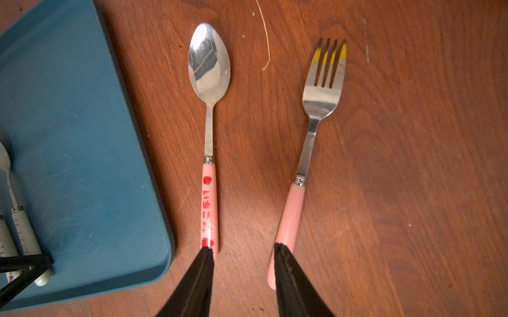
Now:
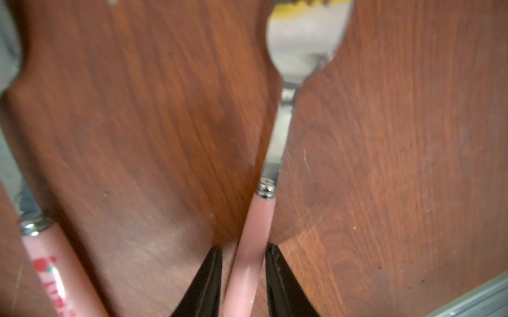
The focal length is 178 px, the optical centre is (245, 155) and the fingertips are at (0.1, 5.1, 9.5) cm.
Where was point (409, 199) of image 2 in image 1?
[475, 210]
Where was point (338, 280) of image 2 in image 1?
[396, 281]
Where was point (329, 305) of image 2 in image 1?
[386, 310]
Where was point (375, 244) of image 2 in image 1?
[437, 253]
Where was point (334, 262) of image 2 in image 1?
[389, 257]
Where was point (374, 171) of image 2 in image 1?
[424, 173]
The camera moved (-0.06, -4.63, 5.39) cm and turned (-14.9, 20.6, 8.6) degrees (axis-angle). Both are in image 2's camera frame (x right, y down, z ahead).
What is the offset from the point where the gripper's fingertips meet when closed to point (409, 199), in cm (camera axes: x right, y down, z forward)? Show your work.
Match in image 1: (475, 210)
Lens distortion: small
Corrected for the turn = (475, 210) rotated by (14.9, -20.6, -8.6) degrees = (353, 133)
Shift in y = 133 − 199 = -66 px
Pixels from centre = 133 − 155 = -22 px
Depth = (focal length × move down − pixels from centre × move ahead) / shift = (178 × (-4.63) − (-22) × 5.39) / (-66) = (-824.14 − (-118.58)) / (-66) = -705.56 / (-66) = 10.7 cm
Right of the camera ≈ 9.9 cm
Down from the camera ≈ 2.4 cm
Offset = (right, down, depth) − fingertips = (9.9, 2.4, 10.7) − (0.1, 5.1, 9.5) = (9.8, -2.7, 1.2) cm
Would the fingertips close on that exact spot? no
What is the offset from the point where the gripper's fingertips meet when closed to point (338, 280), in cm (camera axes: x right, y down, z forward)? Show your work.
Match in image 1: (396, 281)
Lens distortion: small
Corrected for the turn = (396, 281) rotated by (14.9, -20.6, -8.6) degrees = (308, 193)
Shift in y = 193 − 280 = -87 px
Pixels from centre = 193 − 155 = 38 px
Depth = (focal length × move down − pixels from centre × move ahead) / shift = (178 × (-4.63) − 38 × 5.39) / (-87) = (-824.14 − 204.82) / (-87) = -1028.96 / (-87) = 11.8 cm
Right of the camera ≈ 6.2 cm
Down from the camera ≈ 7.7 cm
Offset = (right, down, depth) − fingertips = (6.2, 7.7, 11.8) − (0.1, 5.1, 9.5) = (6.1, 2.6, 2.3) cm
Would the fingertips close on that exact spot? no
